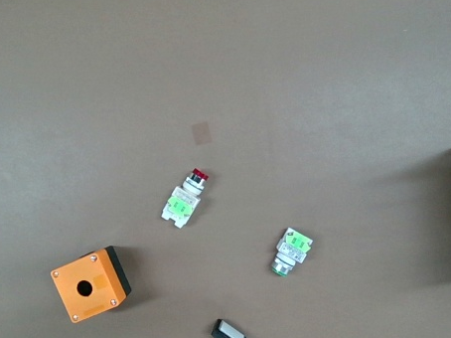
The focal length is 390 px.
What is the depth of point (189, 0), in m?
0.531
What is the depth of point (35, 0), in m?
0.543
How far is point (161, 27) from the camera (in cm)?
53.6
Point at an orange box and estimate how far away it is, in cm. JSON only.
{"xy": [92, 285], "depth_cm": 50.5}
